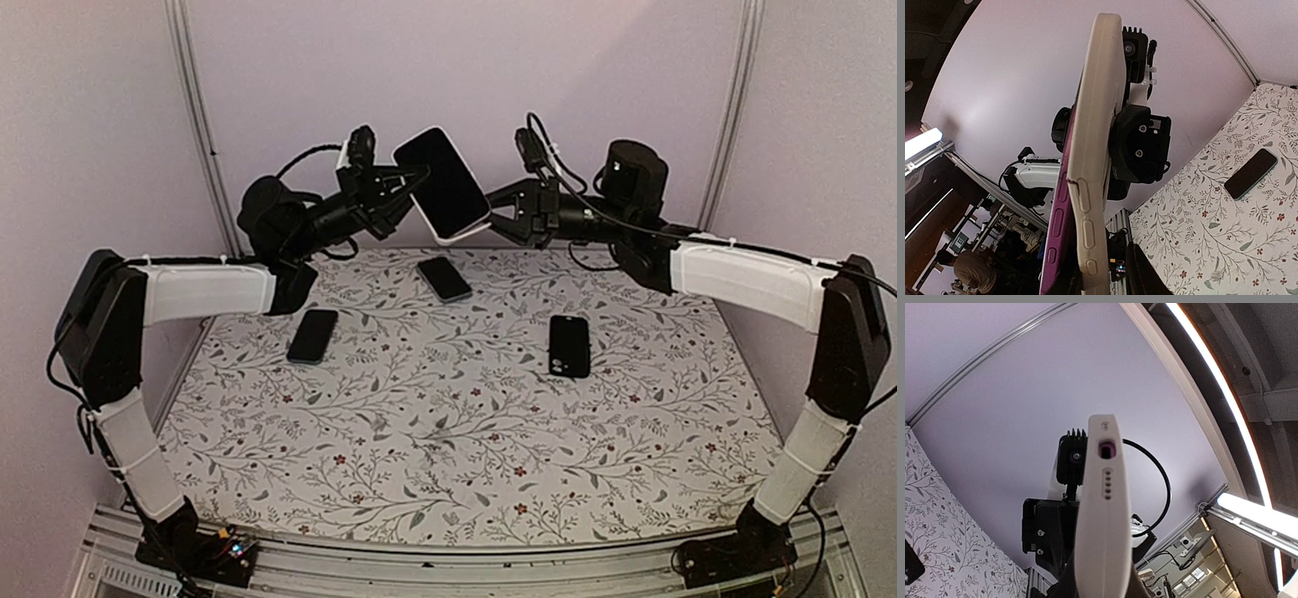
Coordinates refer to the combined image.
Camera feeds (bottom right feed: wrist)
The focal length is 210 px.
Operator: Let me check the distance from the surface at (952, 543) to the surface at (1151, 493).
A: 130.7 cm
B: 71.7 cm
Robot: B
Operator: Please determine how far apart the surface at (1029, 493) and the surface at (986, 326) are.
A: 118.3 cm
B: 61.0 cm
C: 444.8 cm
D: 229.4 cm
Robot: B
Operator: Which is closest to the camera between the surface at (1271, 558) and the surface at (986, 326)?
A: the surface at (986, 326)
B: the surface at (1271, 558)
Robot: A
